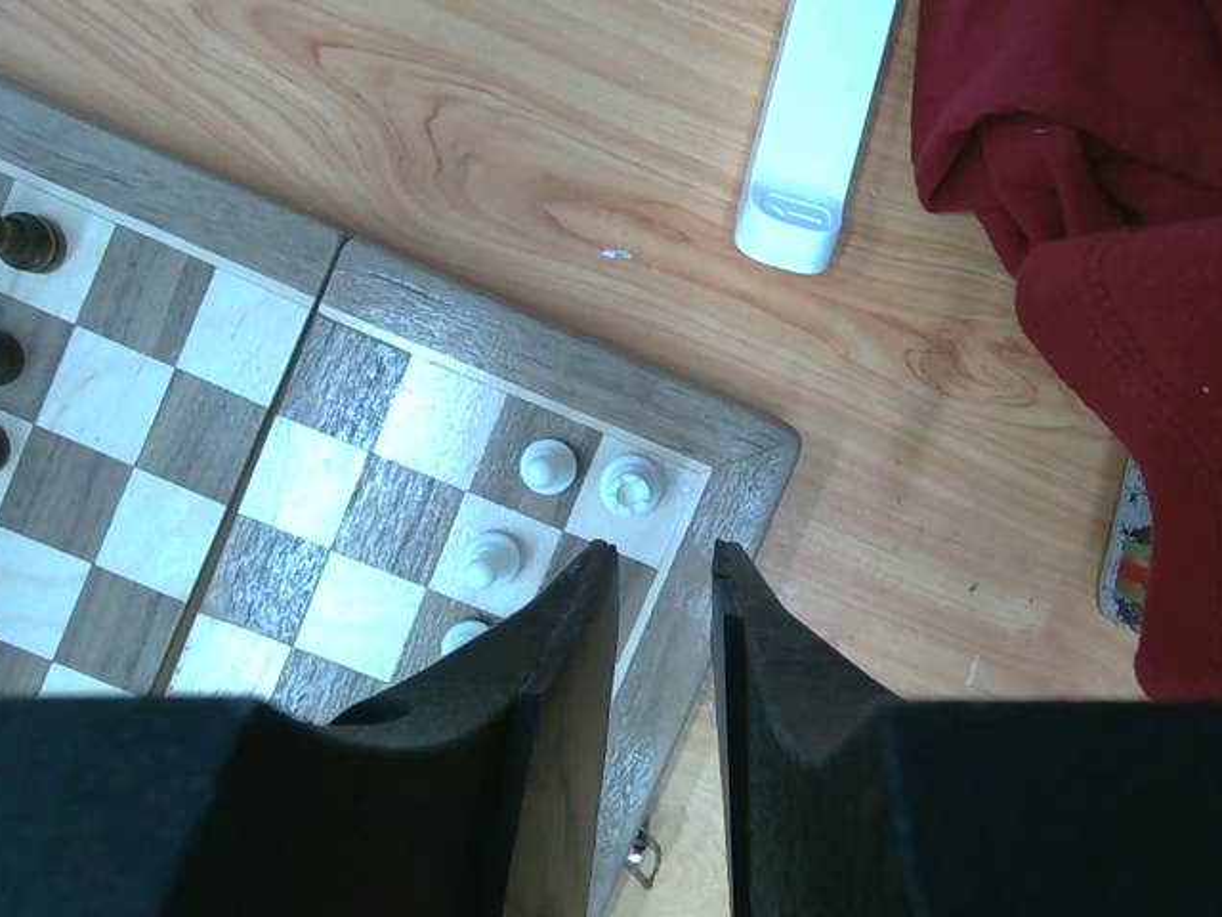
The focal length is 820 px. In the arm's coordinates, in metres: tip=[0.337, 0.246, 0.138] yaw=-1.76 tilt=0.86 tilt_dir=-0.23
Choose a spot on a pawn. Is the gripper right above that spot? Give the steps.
Pawn: pixel (21, 237)
Where the gripper would land: (661, 517)
Offset right in the image ≈ -0.172 m
Offset up in the image ≈ 0.075 m
Image right, in the arm's axes = (cos(yaw), sin(yaw)) = (cos(-1.76), sin(-1.76)) = (-0.188, -0.982)
Image up, in the arm's axes = (-sin(yaw), cos(yaw)) = (0.982, -0.188)
Move = offset right × image right + offset up × image up = -0.172 × (-0.188, -0.982) + 0.075 × (0.982, -0.188) = (0.106, 0.155) m
Goal = tip + move = (0.337, 0.246) + (0.106, 0.155) = (0.443, 0.401) m
Length of the move = √(0.106² + 0.155²) = 0.188 m
Lined up (within 0.02 m)? 0.188 ≥ 0.02, so no
